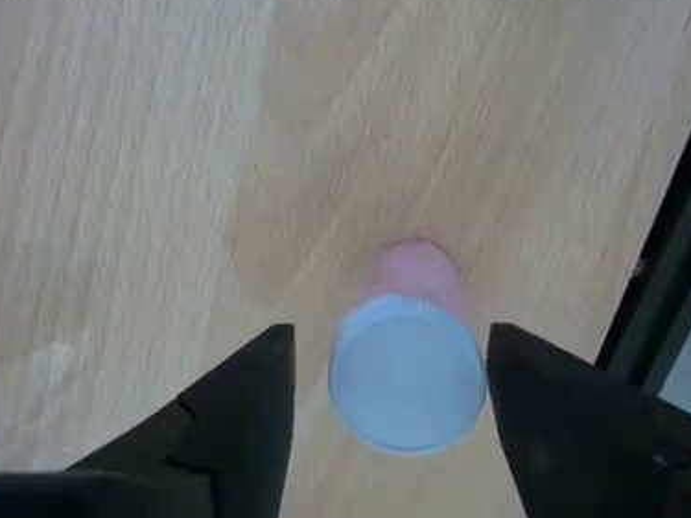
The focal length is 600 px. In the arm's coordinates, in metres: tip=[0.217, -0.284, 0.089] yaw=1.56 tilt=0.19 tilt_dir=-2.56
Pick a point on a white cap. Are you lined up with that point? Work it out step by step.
White cap: at (408, 382)
Where the gripper would land: (388, 354)
Gap right in the picture: about 0.004 m
Gap up in the picture: about 0.000 m
Picture right, in the arm's axes = (cos(yaw), sin(yaw)) = (cos(1.56), sin(1.56)) = (0.011, 1.000)
Picture up, in the arm's axes = (-sin(yaw), cos(yaw)) = (-1.000, 0.011)
Move = gap right * picture right + gap up * picture up = 0.004 * (0.011, 1.000) + 0.000 * (-1.000, 0.011) = (0.000, 0.004) m
Target = tip + move = (0.217, -0.284) + (0.000, 0.004) = (0.217, -0.280) m
Distance to move = sqrt(0.000^2 + 0.004^2) = 0.004 m
Lined up (within 0.02 m)? 0.004 < 0.02, so yes
